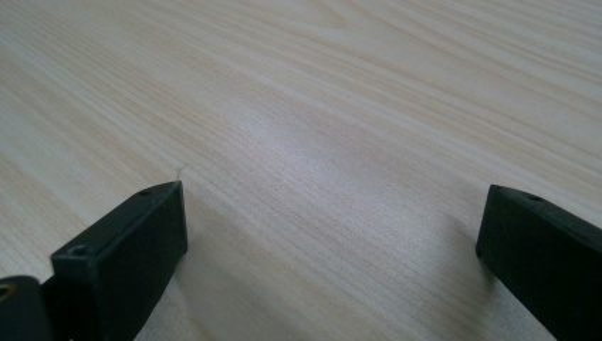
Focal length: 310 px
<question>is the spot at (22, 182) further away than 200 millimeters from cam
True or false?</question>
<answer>false</answer>
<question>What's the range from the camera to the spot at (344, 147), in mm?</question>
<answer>116 millimeters</answer>
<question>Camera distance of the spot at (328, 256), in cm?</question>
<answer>9.7 centimeters</answer>
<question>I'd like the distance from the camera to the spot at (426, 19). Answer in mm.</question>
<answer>149 millimeters</answer>
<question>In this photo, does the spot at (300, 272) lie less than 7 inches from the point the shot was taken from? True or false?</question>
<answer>true</answer>
